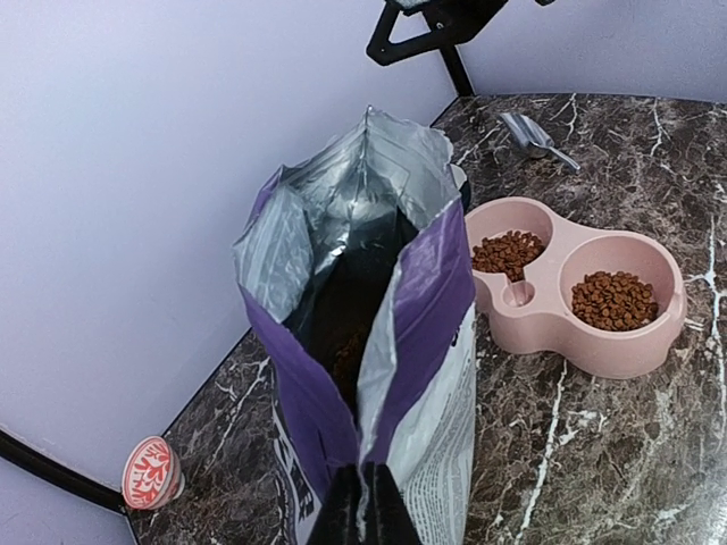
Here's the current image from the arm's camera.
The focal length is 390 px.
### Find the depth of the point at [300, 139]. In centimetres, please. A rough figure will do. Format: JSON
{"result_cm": 66}

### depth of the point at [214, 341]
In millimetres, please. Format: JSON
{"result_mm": 629}

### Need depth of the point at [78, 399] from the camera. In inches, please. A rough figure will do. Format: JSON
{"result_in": 19}

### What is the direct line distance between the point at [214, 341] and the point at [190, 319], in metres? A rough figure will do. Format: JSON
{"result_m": 0.06}

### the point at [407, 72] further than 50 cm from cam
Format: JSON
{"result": true}

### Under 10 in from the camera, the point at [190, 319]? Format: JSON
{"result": false}

